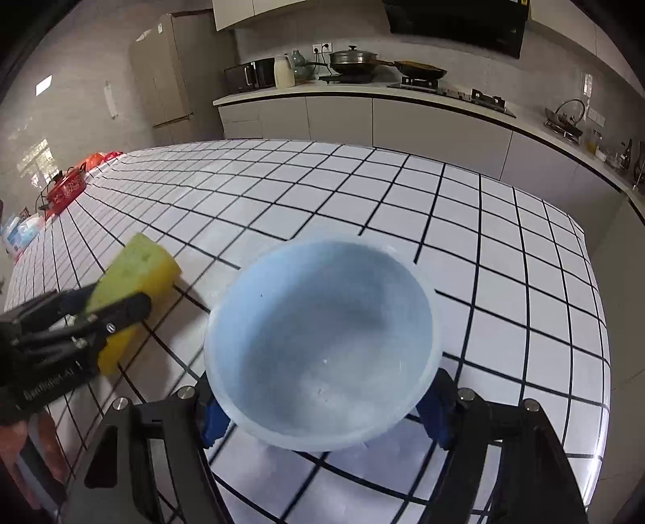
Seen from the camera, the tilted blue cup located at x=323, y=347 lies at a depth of 11.3 cm.
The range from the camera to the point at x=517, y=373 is 10.1 cm.
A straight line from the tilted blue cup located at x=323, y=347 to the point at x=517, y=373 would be 11.3 cm long.
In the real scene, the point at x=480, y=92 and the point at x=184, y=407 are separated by 168.3 cm, point to point.
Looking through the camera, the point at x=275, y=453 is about 9.2 cm away.
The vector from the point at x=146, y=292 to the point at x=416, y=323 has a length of 15.7 cm.
